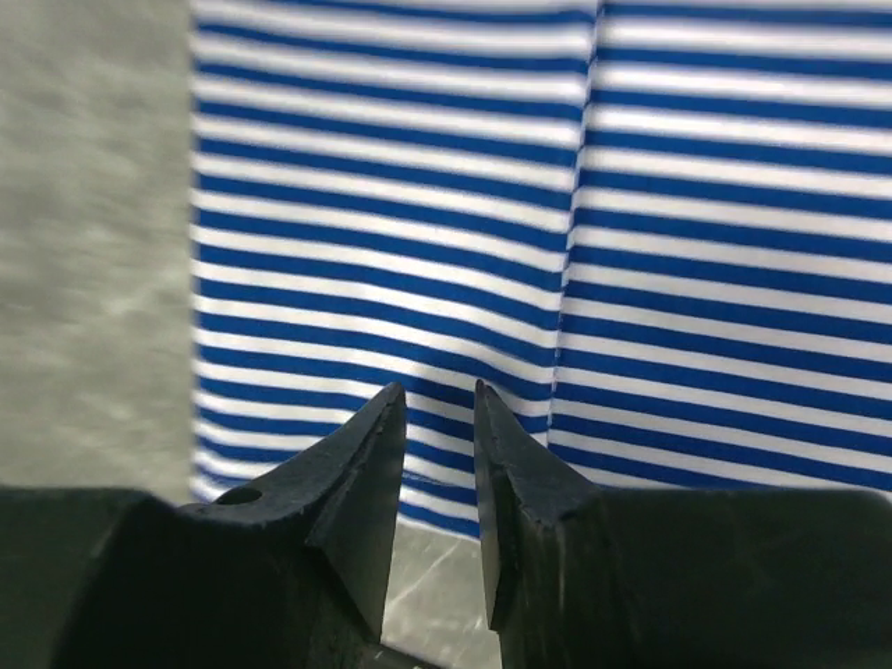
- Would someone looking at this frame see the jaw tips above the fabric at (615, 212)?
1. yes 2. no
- 2
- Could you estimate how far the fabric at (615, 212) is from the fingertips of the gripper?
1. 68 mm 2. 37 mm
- 1
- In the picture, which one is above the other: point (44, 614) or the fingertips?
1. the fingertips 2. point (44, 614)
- 1
